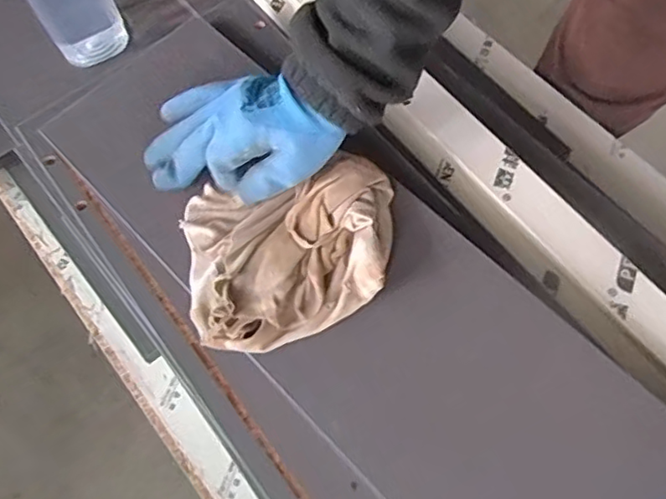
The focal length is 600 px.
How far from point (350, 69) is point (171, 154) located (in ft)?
0.56

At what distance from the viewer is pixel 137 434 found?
1119mm

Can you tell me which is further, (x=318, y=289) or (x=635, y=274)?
(x=635, y=274)

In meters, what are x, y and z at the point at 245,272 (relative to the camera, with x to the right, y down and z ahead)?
(-0.067, 0.018, 0.459)

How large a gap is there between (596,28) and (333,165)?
359 millimetres

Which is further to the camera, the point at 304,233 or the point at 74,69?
the point at 74,69

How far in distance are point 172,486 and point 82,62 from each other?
771mm

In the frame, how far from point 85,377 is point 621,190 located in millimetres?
988

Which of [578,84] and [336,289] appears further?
[578,84]

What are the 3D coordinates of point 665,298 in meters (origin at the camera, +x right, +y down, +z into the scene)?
(0.277, 0.041, 0.496)

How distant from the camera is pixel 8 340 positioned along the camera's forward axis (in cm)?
120.1

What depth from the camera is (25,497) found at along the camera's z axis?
1.05m

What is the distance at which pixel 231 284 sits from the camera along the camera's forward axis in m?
0.46

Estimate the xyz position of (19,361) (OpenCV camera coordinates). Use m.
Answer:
(-0.621, 0.221, 1.180)

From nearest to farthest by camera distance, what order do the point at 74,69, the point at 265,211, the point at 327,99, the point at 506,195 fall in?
the point at 327,99 → the point at 265,211 → the point at 506,195 → the point at 74,69

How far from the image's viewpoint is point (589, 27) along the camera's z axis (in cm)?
64.0

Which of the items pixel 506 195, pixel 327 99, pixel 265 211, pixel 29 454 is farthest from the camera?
pixel 29 454

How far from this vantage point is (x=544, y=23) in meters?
1.33

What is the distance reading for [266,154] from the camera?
466 mm

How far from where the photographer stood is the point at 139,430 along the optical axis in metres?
1.12

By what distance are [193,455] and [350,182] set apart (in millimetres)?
316

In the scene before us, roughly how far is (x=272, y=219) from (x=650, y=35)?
0.43 meters

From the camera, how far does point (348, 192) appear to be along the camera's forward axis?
0.47m
